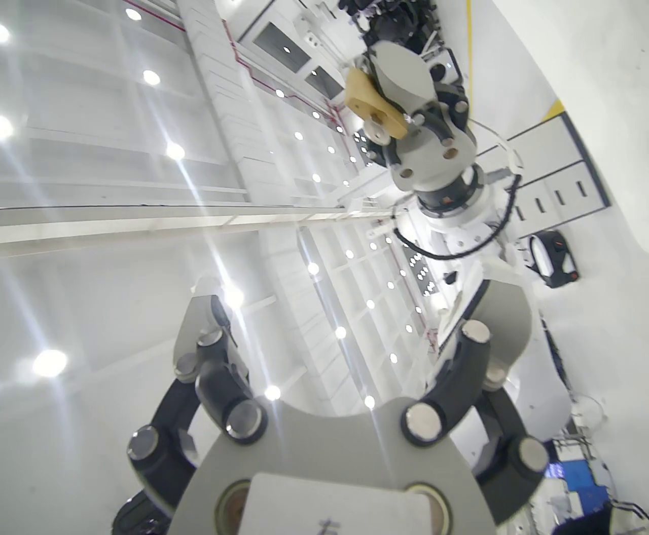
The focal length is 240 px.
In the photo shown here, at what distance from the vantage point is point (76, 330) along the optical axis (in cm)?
227.4

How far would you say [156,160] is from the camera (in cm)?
331.4

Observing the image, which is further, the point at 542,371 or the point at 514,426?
the point at 542,371

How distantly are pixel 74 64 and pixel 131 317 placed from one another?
11.327ft

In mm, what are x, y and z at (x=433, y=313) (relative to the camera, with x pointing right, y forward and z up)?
(3140, 7055, -1684)

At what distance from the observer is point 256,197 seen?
4.098 metres

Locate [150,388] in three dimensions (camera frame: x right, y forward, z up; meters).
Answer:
(-1.936, 2.554, -1.470)

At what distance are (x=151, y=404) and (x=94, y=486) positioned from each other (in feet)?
2.712

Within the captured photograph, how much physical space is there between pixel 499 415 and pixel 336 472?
62 mm

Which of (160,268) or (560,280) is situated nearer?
(560,280)

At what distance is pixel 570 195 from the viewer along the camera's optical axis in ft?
5.222

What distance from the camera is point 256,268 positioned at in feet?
13.653

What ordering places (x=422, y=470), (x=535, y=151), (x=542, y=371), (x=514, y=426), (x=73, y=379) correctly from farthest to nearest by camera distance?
(x=73, y=379)
(x=535, y=151)
(x=542, y=371)
(x=514, y=426)
(x=422, y=470)

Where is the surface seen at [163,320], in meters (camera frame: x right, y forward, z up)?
(-1.996, 2.907, -0.800)

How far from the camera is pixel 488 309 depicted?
93mm

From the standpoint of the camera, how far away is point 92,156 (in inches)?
107.40

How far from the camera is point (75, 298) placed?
92.97 inches

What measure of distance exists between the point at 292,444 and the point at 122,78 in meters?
5.081

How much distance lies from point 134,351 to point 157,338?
25.7 centimetres

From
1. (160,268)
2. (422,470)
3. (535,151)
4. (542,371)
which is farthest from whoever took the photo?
(160,268)

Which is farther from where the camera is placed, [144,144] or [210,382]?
[144,144]

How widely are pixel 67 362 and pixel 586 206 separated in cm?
449.8

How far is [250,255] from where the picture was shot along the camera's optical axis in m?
4.174
